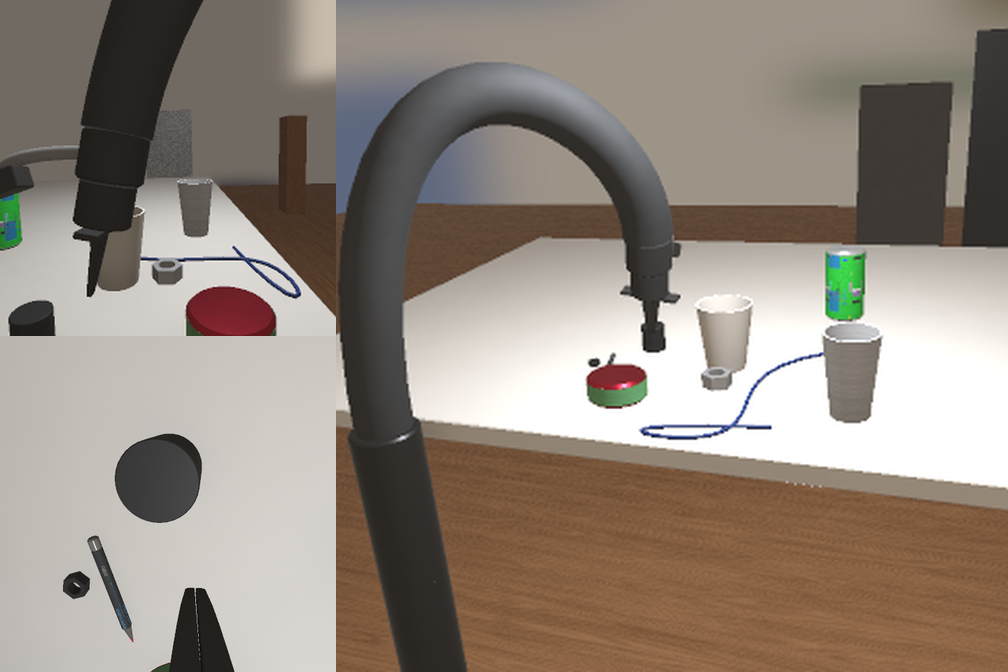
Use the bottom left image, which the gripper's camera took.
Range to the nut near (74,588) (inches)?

7.3 inches

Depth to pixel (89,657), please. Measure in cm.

20.9 centimetres

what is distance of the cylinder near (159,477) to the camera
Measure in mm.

110 millimetres

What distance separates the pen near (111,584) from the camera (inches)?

6.8 inches

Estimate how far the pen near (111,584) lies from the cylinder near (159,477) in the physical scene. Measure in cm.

9.9 centimetres

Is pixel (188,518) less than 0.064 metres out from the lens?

no

